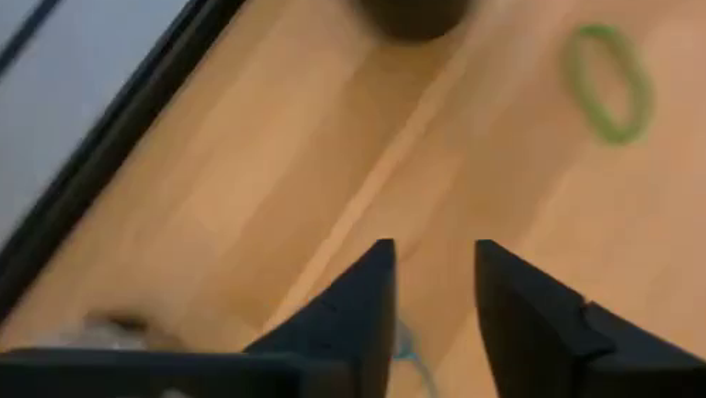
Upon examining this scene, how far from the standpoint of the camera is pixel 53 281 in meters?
0.31

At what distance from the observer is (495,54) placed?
277 millimetres

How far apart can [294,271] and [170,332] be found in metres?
0.09

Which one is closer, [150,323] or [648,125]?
[648,125]

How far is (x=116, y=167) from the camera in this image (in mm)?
312

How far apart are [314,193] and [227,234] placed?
0.06 metres

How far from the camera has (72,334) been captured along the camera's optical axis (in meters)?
0.27

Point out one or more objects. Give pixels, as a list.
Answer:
- teal band (411, 344)

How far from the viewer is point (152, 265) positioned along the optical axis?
0.30 metres

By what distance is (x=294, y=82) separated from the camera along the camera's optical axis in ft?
0.99

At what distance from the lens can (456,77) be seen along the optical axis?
0.917 feet

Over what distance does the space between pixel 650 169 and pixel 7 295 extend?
0.40m

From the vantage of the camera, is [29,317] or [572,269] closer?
[572,269]

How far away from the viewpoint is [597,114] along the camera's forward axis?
0.846ft

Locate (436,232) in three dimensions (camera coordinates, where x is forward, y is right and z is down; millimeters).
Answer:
(265, 49, 20)

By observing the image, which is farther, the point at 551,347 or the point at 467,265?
the point at 467,265

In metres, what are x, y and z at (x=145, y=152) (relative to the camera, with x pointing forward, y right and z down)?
(0.312, -0.138, -0.031)

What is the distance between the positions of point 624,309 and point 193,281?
249 millimetres
